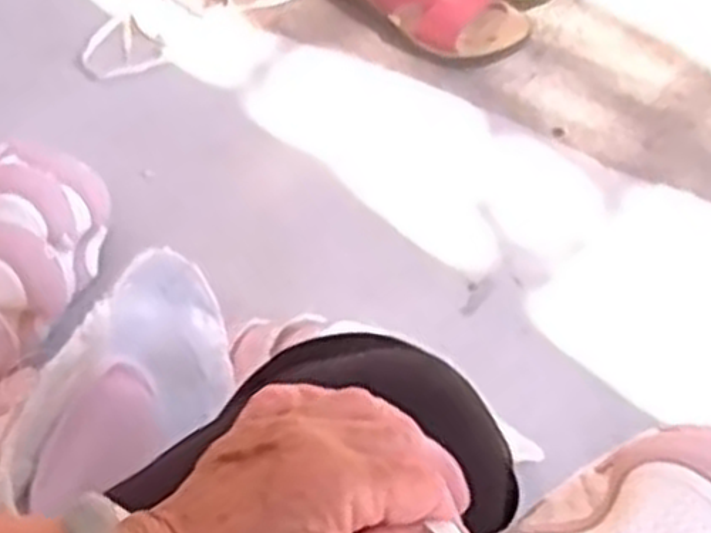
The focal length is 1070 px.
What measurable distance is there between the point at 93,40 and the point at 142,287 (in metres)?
0.446

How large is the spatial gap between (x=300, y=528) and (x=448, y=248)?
0.611 meters

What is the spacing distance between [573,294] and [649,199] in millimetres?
109

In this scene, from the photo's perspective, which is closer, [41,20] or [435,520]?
[435,520]

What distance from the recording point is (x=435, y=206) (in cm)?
90.3

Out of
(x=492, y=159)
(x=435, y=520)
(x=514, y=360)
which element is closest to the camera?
(x=435, y=520)

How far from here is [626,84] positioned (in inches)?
38.49

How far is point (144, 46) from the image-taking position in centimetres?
99.4

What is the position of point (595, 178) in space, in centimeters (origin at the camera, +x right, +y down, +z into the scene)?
(20.3, -7.5, 91.4)

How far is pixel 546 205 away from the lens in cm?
90.1

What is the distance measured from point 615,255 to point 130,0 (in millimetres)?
514

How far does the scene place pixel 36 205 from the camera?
0.790 metres

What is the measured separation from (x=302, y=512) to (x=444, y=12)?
0.744 metres

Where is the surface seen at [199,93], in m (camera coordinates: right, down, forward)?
(-0.142, -0.158, 0.968)

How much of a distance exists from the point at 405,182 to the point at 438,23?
16.0 cm

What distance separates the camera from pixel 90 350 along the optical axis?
0.566 meters

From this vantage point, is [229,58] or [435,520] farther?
[229,58]

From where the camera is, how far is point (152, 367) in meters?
0.630

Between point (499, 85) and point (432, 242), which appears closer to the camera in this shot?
point (432, 242)

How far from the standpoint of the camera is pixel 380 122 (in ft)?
3.133

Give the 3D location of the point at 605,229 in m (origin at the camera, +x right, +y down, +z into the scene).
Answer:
(0.204, -0.030, 0.882)

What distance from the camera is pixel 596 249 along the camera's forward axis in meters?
0.876

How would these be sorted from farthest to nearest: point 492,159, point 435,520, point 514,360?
point 492,159
point 514,360
point 435,520
